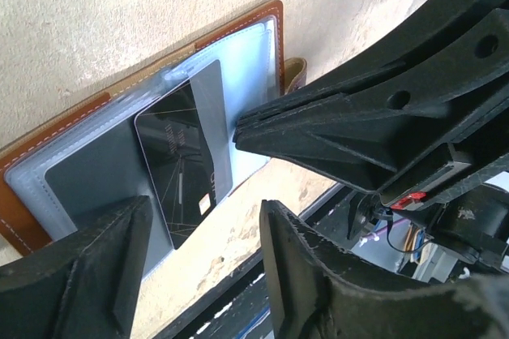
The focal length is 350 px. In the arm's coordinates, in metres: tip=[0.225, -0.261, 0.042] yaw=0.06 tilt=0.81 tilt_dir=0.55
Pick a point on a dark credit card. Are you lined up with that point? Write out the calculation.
Dark credit card: pixel (186, 163)
Where the gripper would land if it went straight down: (171, 181)
Gap right in the picture ≈ 0.010 m
Gap up in the picture ≈ 0.005 m
Picture right, in the arm's axes = (cos(yaw), sin(yaw)) = (cos(0.06), sin(0.06)) = (0.998, 0.060)
Picture up, in the arm's axes = (-sin(yaw), cos(yaw)) = (-0.060, 0.998)
Move = gap right × picture right + gap up × picture up = 0.010 × (0.998, 0.060) + 0.005 × (-0.060, 0.998) = (0.010, 0.006) m
New position = tip + move = (0.225, -0.261) + (0.010, 0.006) = (0.235, -0.255) m
Length of the move = √(0.010² + 0.006²) = 0.012 m
Lined up (within 0.02 m)? 0.012 < 0.02, so yes
